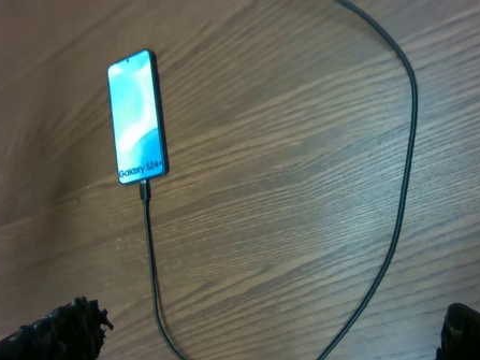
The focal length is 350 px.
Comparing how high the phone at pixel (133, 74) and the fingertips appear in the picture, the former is higher.
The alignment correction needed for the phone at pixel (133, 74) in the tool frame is 17.9 cm to the left and 2.5 cm up.
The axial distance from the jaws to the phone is 38.2 cm.
